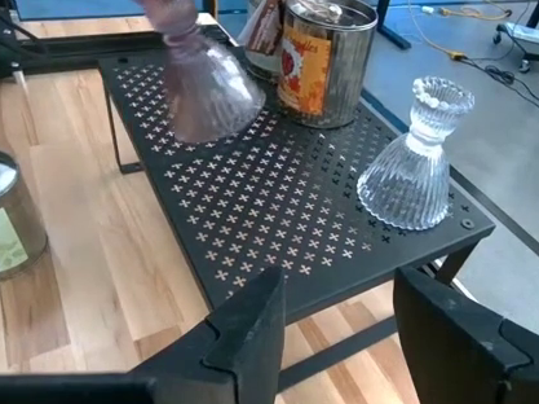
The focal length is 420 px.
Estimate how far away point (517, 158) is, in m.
2.208
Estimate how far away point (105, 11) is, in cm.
266.6
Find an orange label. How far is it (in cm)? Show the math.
Location: (305, 49)
Edge pixels: (297, 111), (308, 35)
Size in the image = √((308 - 297)² + (111 - 35)²) = 77 px
Physical size ≈ 6.3 cm
Distance = focal length × physical size / size in the image = 420 × 6.3 / 77 = 34.4 cm
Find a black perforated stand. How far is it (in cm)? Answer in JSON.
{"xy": [256, 188], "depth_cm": 30.0}
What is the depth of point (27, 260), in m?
0.372
